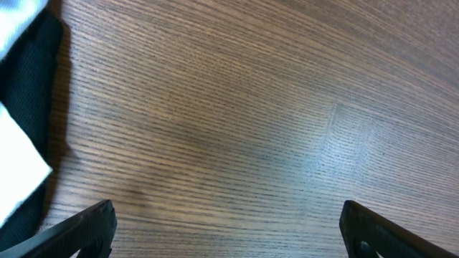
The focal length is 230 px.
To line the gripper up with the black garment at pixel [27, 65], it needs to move 8 centimeters to the left.
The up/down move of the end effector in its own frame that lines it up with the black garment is 6 centimeters up.
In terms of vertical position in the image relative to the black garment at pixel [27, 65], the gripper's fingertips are further down.
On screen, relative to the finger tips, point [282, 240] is lower.
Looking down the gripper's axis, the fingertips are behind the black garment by 2 centimeters.
